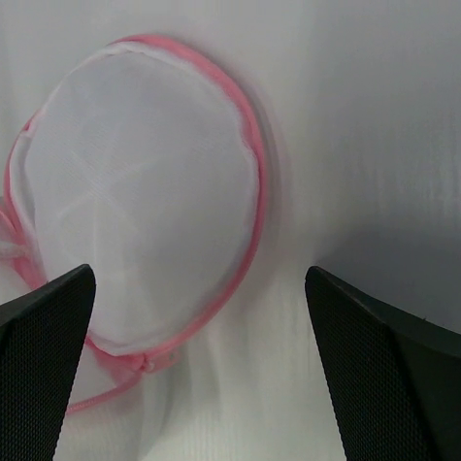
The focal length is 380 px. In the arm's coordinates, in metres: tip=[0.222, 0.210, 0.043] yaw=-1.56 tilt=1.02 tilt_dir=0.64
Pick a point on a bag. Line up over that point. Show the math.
Bag: at (141, 194)
Going straight down, the gripper lands at: (226, 271)
Gap right in the image ≈ -0.046 m
Gap up in the image ≈ 0.031 m
Image right, in the arm's axes = (cos(yaw), sin(yaw)) = (cos(-1.56), sin(-1.56)) = (0.011, -1.000)
Image up, in the arm's axes = (-sin(yaw), cos(yaw)) = (1.000, 0.011)
Move = gap right × image right + gap up × image up = -0.046 × (0.011, -1.000) + 0.031 × (1.000, 0.011) = (0.030, 0.046) m
New position = tip + move = (0.222, 0.210) + (0.030, 0.046) = (0.252, 0.256) m
Distance to move = √(0.030² + 0.046²) = 0.055 m
Lined up to begin with (within 0.02 m)? 0.055 ≥ 0.02, so no
